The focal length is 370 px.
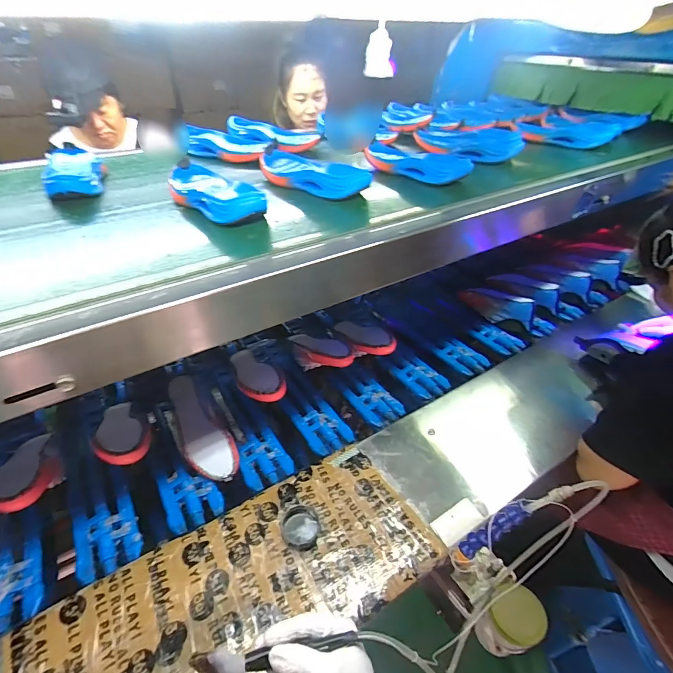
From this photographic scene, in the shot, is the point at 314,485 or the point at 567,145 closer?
the point at 314,485

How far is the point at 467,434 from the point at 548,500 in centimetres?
72.5

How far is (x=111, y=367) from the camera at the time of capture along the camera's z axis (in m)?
0.692

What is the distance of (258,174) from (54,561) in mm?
882

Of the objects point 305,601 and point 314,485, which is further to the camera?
point 314,485

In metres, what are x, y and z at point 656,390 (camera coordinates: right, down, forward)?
(0.551, 0.095, 0.650)

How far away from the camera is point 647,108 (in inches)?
44.88

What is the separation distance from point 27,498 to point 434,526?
2.043 feet

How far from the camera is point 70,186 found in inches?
24.16

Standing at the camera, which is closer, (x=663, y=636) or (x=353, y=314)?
(x=663, y=636)

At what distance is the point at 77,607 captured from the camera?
0.497 metres

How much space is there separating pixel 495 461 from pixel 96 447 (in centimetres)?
109.0

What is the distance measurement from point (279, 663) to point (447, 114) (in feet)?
4.584

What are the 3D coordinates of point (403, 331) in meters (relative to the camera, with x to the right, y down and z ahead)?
(0.194, -0.011, 1.093)

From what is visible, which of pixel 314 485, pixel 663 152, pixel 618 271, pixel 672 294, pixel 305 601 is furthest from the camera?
pixel 618 271

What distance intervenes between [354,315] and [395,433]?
429mm

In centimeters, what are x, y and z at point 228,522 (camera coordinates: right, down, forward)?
(-17.4, 29.9, 58.7)

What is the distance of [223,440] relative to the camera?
0.707m

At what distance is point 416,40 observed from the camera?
1.553 meters

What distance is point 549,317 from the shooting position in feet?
3.659

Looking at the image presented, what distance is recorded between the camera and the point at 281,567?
54.0 cm

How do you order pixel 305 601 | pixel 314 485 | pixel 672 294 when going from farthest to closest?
pixel 672 294 → pixel 314 485 → pixel 305 601

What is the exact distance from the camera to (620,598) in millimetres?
753
